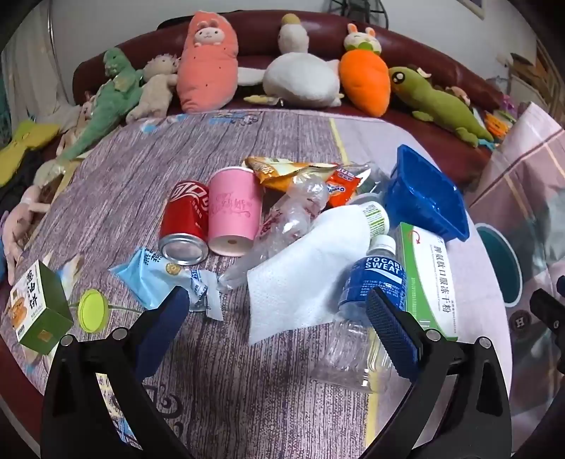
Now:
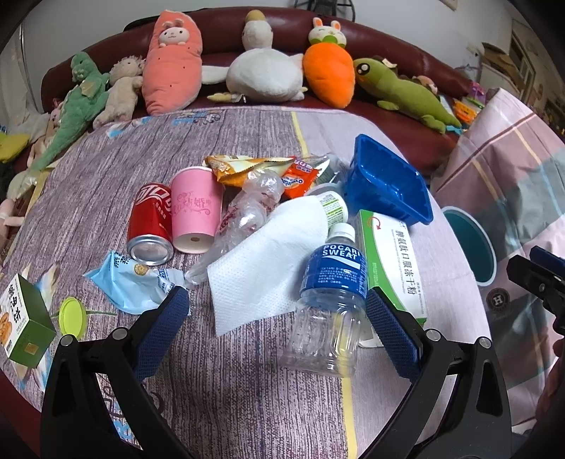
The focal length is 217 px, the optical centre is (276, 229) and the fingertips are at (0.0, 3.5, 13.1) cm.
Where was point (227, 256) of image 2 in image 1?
[268, 263]
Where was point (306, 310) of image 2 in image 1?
[345, 323]
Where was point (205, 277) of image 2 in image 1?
[241, 282]
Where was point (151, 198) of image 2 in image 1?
[188, 196]
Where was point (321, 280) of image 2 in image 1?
[363, 293]
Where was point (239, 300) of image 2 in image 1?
[277, 309]
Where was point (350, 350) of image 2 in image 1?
[386, 366]
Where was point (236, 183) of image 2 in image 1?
[280, 187]
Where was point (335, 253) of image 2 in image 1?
[379, 266]
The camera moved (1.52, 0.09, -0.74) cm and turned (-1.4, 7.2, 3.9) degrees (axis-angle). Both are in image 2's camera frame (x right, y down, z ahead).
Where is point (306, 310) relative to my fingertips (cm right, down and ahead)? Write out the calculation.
Same point in image 1: (345, 323)
Lens distortion: too large to triangulate
Estimated depth ≈ 17.5 cm
Right of the camera ≈ 2.6 cm
Down from the camera ≈ 6.9 cm
Offset = (right, down, depth) − fingertips = (2.6, 6.9, 17.5) − (0.0, 3.5, 13.1) = (2.6, 3.4, 4.4) cm
Is that point where the fingertips would close? no
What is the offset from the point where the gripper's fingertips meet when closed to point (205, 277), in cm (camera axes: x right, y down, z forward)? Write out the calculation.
Same point in image 1: (241, 282)
Lens distortion: too large to triangulate
Estimated depth ≈ 20.6 cm
Right of the camera ≈ -7.1 cm
Down from the camera ≈ 4.8 cm
Offset = (right, down, depth) − fingertips = (-7.1, 4.8, 20.6) − (0.0, 3.5, 13.1) = (-7.1, 1.3, 7.5) cm
Is that point where the fingertips would close? no
